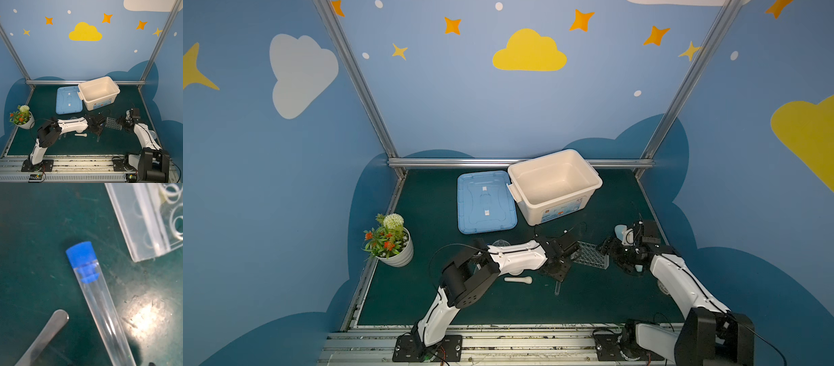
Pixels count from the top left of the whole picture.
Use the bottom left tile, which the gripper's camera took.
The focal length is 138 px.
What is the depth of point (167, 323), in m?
0.106
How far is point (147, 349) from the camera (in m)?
0.106
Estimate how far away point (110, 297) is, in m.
0.096
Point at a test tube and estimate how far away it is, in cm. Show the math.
Location: (104, 314)
Edge pixels: (97, 328), (119, 319)
Apparent size = sqrt((119 - 97)**2 + (328 - 319)**2) = 24 px
Actual size ~ 1.6 cm
Depth = focal length * actual size / apparent size = 138 * 1.6 / 24 = 9.2 cm
